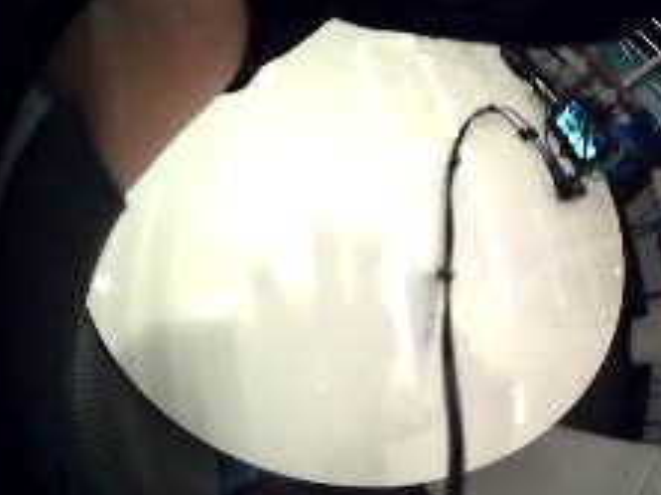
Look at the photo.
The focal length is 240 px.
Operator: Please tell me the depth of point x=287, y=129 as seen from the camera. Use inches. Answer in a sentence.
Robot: Point x=287, y=129 appears at a camera distance of 8.3 in.
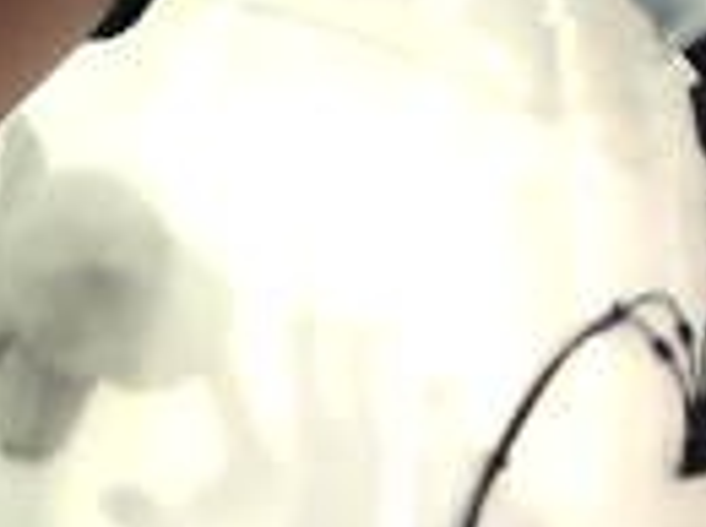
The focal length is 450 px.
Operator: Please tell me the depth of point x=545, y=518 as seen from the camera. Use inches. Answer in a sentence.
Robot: Point x=545, y=518 appears at a camera distance of 9.4 in.
